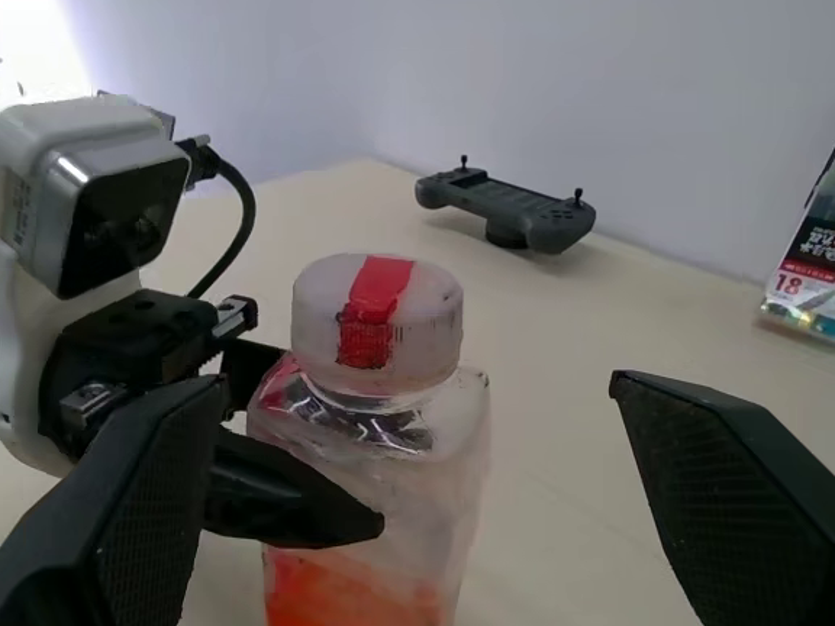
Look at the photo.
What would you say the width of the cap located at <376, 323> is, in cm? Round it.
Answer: 4 cm
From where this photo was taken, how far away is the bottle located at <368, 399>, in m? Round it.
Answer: 0.12 m
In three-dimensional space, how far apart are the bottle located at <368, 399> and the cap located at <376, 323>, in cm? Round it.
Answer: 2 cm
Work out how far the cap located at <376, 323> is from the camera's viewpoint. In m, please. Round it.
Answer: 0.11 m
